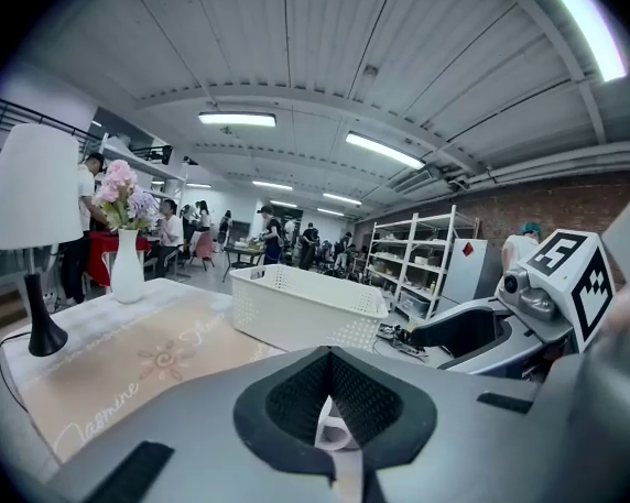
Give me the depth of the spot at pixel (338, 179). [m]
4.223 m.
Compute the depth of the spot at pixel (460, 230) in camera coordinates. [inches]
Close to 90.3 in.
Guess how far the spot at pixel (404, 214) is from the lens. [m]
Somewhere near 4.119 m.
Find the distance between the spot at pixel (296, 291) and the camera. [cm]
It's 56.3 cm away.
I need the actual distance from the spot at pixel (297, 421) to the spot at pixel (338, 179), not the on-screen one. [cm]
Straight line: 465.3 cm.
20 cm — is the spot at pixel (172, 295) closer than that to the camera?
no
